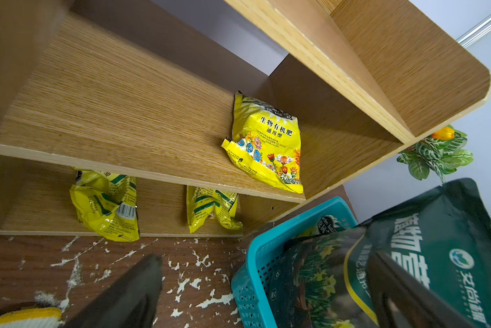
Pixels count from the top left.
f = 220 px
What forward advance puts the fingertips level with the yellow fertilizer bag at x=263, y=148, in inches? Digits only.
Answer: 6.4
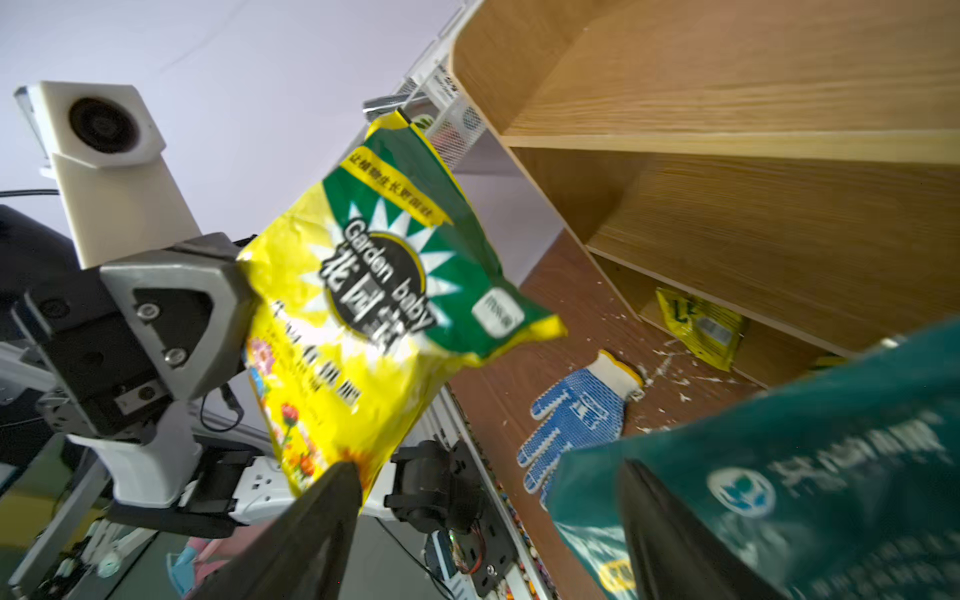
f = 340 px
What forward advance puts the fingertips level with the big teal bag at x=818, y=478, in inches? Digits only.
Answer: 0.3
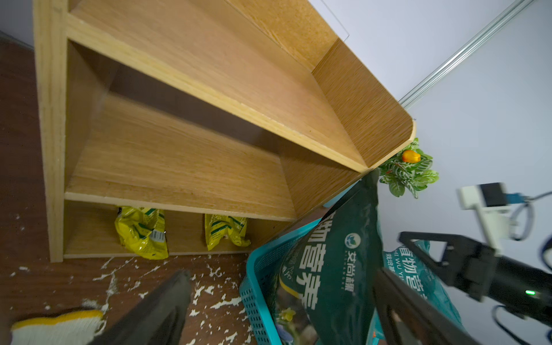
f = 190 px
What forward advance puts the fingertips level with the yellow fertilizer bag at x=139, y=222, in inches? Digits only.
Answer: 6.3
